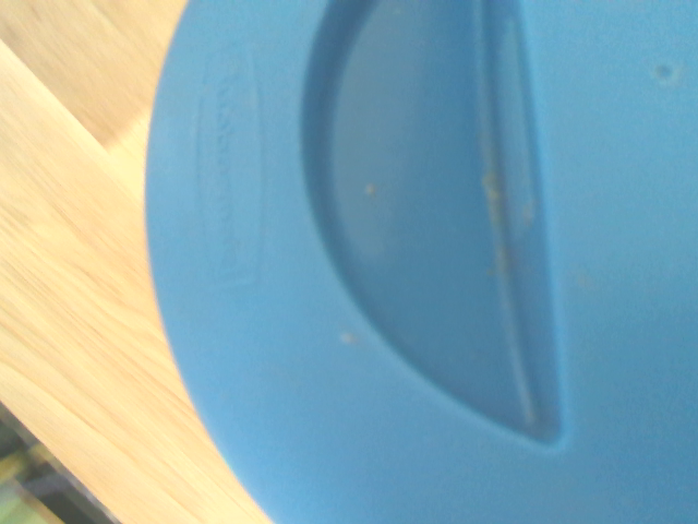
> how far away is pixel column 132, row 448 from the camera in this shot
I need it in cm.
38.0
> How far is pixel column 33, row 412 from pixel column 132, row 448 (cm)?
6.0
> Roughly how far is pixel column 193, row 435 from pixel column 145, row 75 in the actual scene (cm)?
19.8
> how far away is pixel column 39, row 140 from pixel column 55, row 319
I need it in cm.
9.8
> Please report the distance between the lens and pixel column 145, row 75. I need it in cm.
34.7
